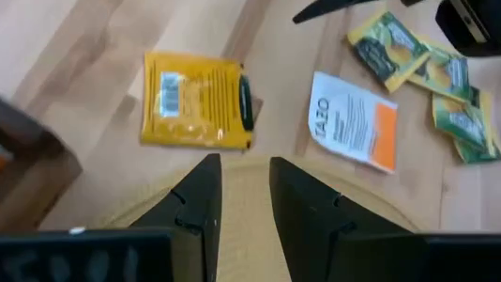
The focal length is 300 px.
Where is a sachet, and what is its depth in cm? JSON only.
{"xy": [196, 101], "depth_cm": 20.3}
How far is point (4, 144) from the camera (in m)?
0.144
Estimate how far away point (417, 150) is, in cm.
26.1
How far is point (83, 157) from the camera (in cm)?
17.4
